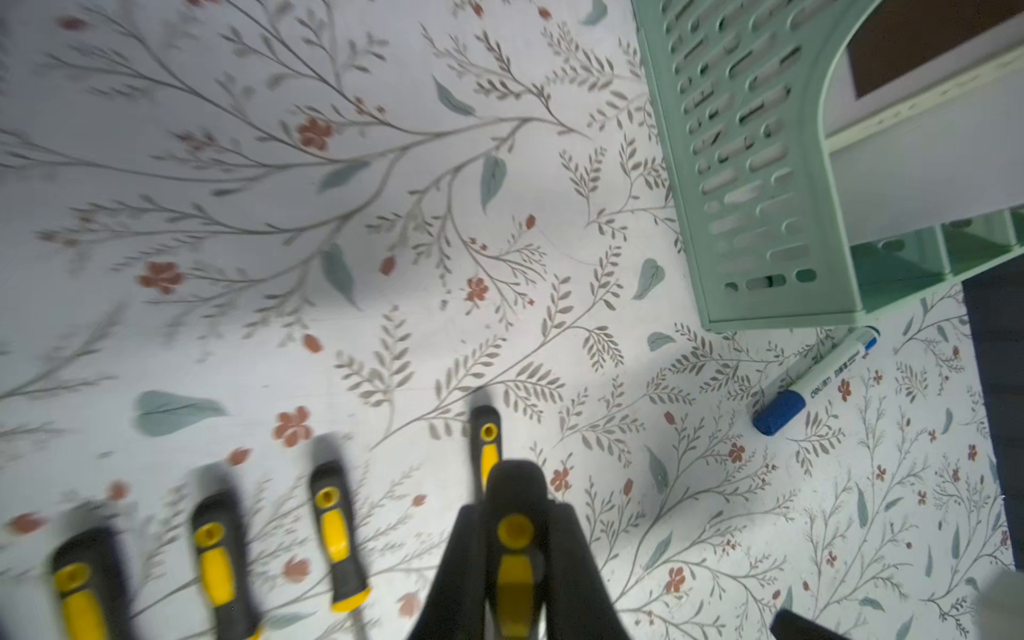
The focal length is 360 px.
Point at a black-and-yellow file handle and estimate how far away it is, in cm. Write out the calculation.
Location: (328, 489)
Endpoints: (325, 462), (353, 609)
Apparent size = sqrt((353 - 325)^2 + (609 - 462)^2) = 150 px
Actual size ≈ 6.3 cm
Distance from the camera = focal length * actual size / apparent size = 360 * 6.3 / 150 = 15.1 cm
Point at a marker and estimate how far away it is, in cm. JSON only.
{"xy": [808, 388], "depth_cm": 25.8}
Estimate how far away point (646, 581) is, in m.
0.218
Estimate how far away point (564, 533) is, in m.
0.068
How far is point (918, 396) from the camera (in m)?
0.321
